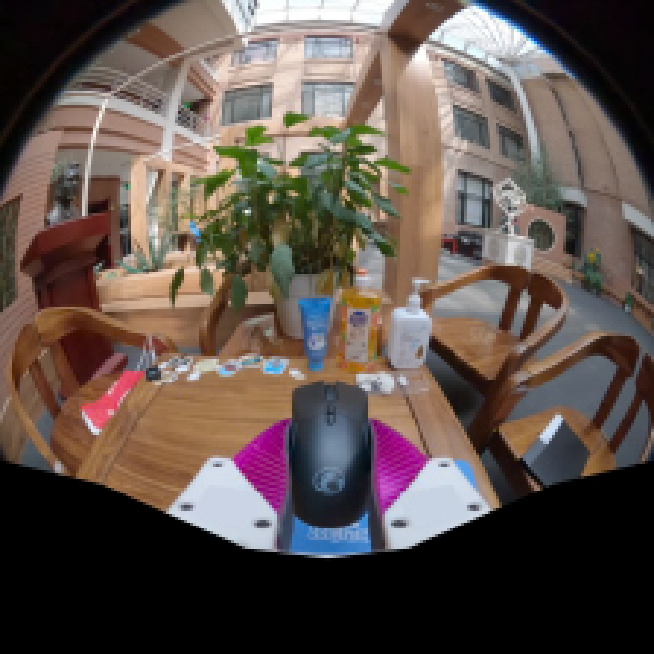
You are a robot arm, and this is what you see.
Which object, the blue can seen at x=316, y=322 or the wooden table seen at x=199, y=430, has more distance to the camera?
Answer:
the blue can
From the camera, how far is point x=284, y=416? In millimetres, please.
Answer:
419 mm
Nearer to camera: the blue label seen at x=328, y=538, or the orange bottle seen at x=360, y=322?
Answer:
the blue label
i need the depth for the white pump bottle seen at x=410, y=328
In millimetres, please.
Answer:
509 mm
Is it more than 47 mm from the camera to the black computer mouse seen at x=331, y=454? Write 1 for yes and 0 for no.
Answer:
1
